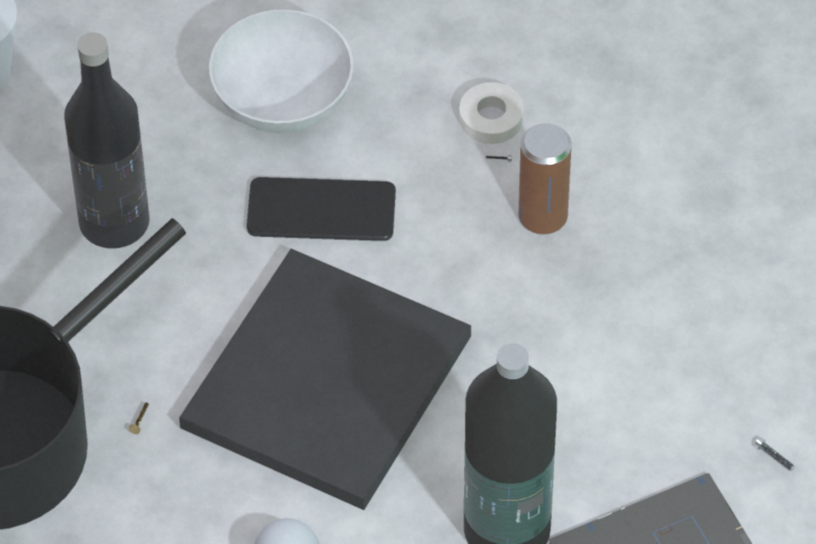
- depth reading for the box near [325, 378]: 3.72 metres.
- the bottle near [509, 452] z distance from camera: 3.45 metres.
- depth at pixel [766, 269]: 3.82 metres.
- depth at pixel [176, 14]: 4.03 metres.
